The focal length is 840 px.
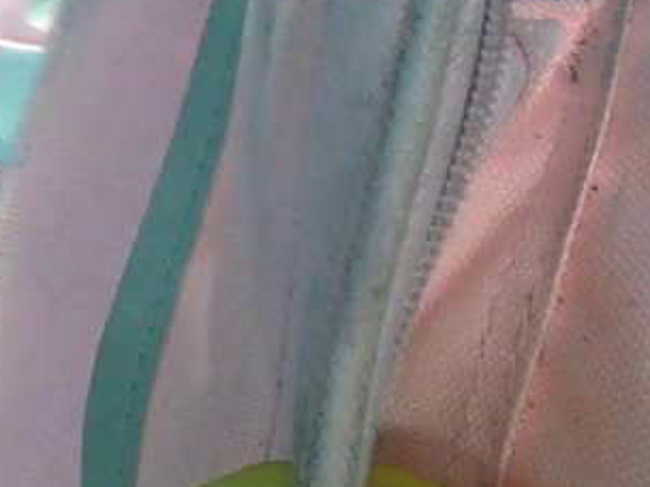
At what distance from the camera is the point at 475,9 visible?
0.289 ft

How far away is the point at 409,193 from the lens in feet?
0.274

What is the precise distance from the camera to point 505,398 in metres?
0.098

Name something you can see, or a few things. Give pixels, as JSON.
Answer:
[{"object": "bag", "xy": [375, 122]}]

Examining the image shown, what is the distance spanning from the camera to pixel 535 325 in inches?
3.90

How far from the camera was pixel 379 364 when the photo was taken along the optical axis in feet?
0.265

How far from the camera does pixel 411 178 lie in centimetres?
8.4
